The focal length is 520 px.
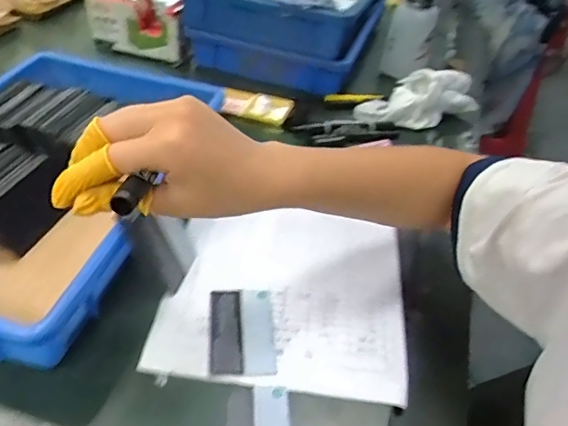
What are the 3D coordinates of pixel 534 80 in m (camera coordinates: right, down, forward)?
(0.830, -0.440, 1.736)

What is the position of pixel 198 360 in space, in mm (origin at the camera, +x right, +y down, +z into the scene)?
(-67, 115, 408)

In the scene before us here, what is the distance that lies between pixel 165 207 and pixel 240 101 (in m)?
0.384

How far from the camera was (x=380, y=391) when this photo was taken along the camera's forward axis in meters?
0.402

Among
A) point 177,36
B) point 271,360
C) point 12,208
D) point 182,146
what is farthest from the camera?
point 177,36

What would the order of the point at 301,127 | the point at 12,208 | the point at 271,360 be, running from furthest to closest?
the point at 301,127 → the point at 12,208 → the point at 271,360

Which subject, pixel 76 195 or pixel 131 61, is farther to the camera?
pixel 131 61

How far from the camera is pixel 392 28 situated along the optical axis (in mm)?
747

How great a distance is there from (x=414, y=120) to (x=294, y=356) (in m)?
0.390

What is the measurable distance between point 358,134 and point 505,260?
33.2 centimetres

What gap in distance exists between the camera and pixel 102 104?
0.574 m

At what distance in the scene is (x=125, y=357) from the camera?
0.420 metres

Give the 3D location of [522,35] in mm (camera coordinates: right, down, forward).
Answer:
(711, -529, 1562)

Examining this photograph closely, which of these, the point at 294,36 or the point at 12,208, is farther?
the point at 294,36

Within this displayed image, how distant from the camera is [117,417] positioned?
374 millimetres

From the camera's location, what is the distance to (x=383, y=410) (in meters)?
0.397

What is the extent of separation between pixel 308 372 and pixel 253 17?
0.444 meters

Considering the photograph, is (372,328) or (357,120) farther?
(357,120)

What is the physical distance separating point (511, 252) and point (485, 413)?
19.4 cm

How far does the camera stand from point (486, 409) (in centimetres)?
46.2

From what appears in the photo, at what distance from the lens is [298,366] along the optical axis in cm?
41.3

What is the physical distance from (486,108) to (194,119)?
5.169 feet

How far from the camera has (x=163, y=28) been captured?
71.1 centimetres
